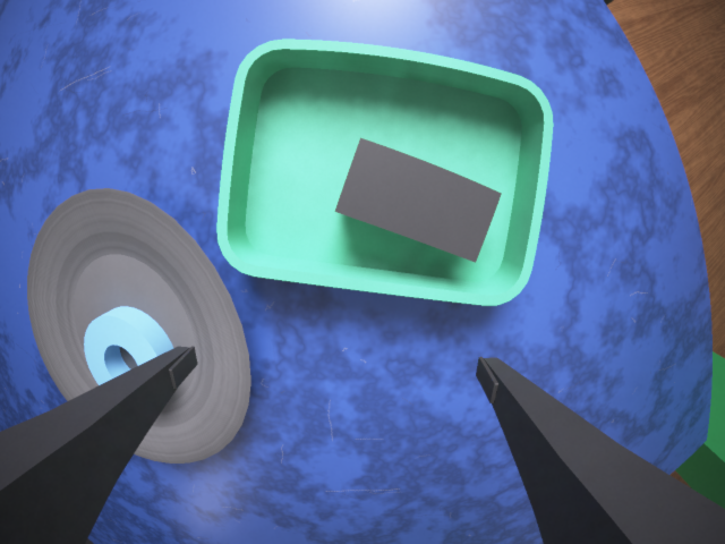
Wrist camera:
### What offset, measured in the gripper's frame, separates the fingertips from the block seen at <417, 200>? Reply in plain English.
Estimate: 0.034 metres to the right, 0.056 metres up and 0.041 metres forward.

### What offset, measured in the gripper's frame, separates the fingertips from the plate seen at <156, 280>? Reply in plain English.
Estimate: 0.118 metres to the left, 0.010 metres up and 0.071 metres forward.

### What offset, measured in the gripper's frame, separates the fingertips from the tray seen at <403, 109>? Reply in plain English.
Estimate: 0.032 metres to the right, 0.103 metres up and 0.076 metres forward.

### What offset, measured in the gripper's frame, separates the fingertips from point <308, 28>? Reply in plain English.
Estimate: 0.020 metres to the left, 0.155 metres up and 0.080 metres forward.

### What offset, measured in the gripper's frame, separates the fingertips from point <282, 435>? Reply in plain English.
Estimate: 0.046 metres to the left, 0.102 metres down and 0.072 metres forward.

### What offset, measured in the gripper's frame, separates the fingertips from point <544, 33>? Reply in plain English.
Estimate: 0.121 metres to the right, 0.165 metres up and 0.081 metres forward.

